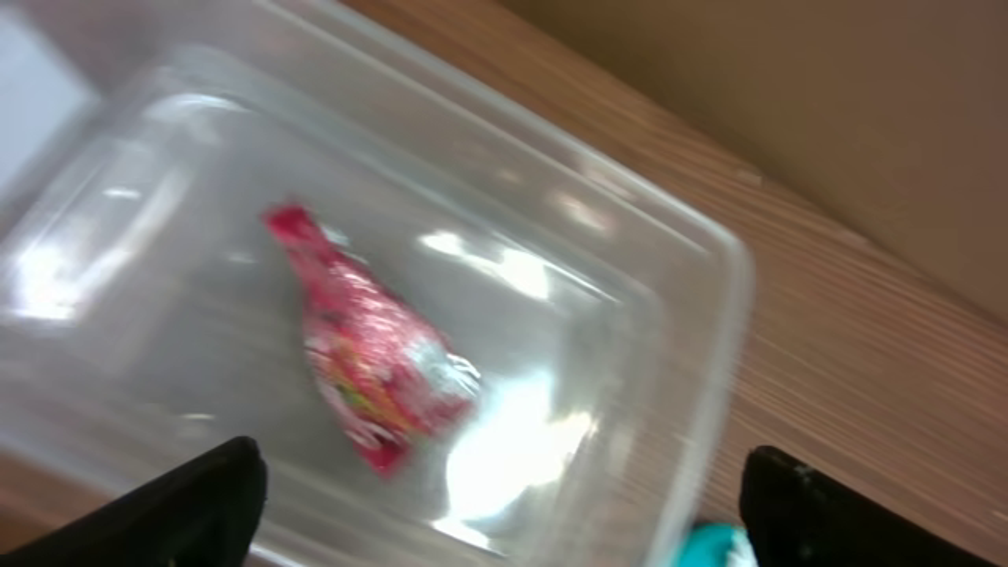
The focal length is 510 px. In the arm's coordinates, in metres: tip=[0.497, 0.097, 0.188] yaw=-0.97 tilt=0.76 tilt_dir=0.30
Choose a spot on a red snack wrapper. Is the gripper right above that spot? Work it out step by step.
Red snack wrapper: pixel (397, 385)
Going straight down, the gripper lands at: (409, 439)
Offset right in the image ~ -0.009 m
Offset up in the image ~ 0.026 m
Image right, in the arm's axes = (cos(yaw), sin(yaw)) = (cos(-0.97), sin(-0.97)) = (0.565, -0.825)
Image up, in the arm's axes = (-sin(yaw), cos(yaw)) = (0.825, 0.565)
Move = offset right * image right + offset up * image up = -0.009 * (0.565, -0.825) + 0.026 * (0.825, 0.565) = (0.016, 0.022) m
Target = tip + move = (0.497, 0.097) + (0.016, 0.022) = (0.513, 0.119) m
Length of the move = sqrt(0.016**2 + 0.022**2) = 0.027 m
Lined up (within 0.02 m)? 0.027 >= 0.02, so no
